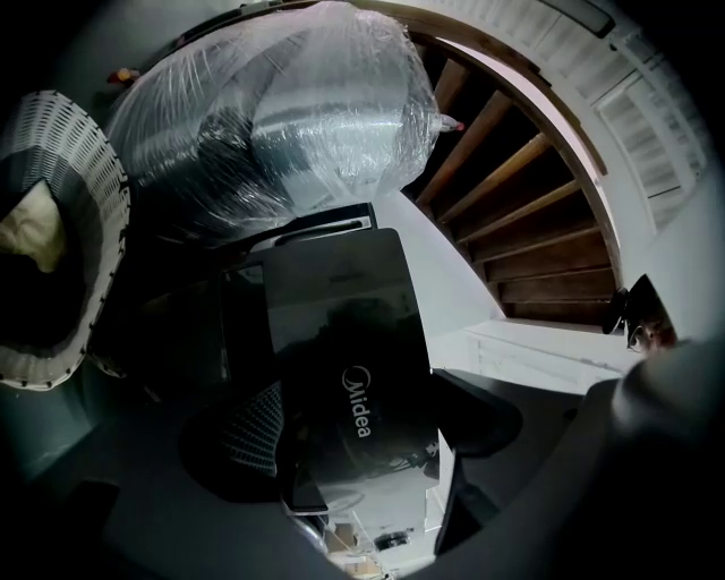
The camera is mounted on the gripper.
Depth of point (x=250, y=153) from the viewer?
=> 0.25 m
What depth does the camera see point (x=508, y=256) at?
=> 1.20 m
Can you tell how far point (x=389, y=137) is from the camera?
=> 0.29 m
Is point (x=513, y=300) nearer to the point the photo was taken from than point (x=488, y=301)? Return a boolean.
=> True
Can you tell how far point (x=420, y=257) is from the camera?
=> 1.52 m
